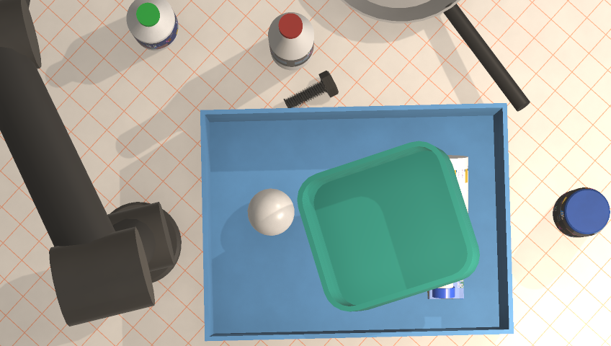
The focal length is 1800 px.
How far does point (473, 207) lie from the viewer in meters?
2.46

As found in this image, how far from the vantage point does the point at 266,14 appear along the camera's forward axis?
8.113 feet

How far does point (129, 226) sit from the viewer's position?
2.17 meters

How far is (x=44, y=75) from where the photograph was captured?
2468 millimetres

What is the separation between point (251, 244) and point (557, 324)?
0.43m

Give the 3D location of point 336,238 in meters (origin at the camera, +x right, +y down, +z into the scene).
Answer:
(0.040, 0.087, 2.363)

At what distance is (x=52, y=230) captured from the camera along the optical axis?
1.90 meters

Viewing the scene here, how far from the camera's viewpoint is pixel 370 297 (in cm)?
234.8

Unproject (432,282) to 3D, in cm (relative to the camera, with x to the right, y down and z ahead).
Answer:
(16.0, 13.7, 226.0)

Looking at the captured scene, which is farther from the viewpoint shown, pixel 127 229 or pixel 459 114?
pixel 459 114

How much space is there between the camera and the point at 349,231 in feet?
7.74

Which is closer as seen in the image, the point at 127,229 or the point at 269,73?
the point at 127,229

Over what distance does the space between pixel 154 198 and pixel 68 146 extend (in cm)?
52.9

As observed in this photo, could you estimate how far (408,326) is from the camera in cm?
244.6

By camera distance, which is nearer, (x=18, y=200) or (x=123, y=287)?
(x=123, y=287)

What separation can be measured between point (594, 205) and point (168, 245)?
0.56 meters

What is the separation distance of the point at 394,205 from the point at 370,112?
0.13 metres

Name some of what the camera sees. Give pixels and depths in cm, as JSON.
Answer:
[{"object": "bolt", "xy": [314, 91], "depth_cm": 244.5}]
